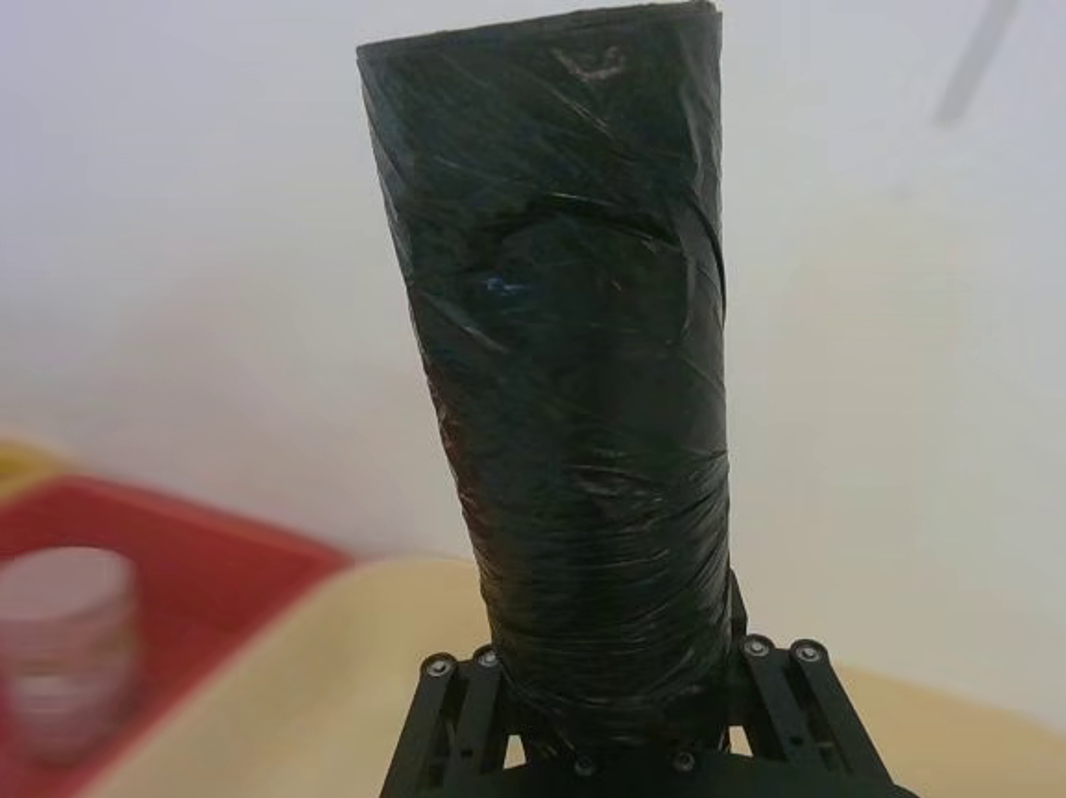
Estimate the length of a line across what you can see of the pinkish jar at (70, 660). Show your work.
Real span ≈ 9.0 cm
Opposite edges: (70, 547), (70, 763)
Apparent span = 763 − 547 = 216 px
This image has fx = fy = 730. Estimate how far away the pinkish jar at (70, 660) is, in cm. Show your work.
Depth = focal length × real span / apparent span = 730 × 9.0 / 216 = 30.4 cm
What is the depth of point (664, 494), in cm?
10.7
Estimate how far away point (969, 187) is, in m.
0.25
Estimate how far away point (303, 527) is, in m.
0.38
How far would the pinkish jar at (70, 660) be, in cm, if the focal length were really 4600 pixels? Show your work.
Depth = focal length × real span / apparent span = 4600 × 9.0 / 216 = 191.7 cm
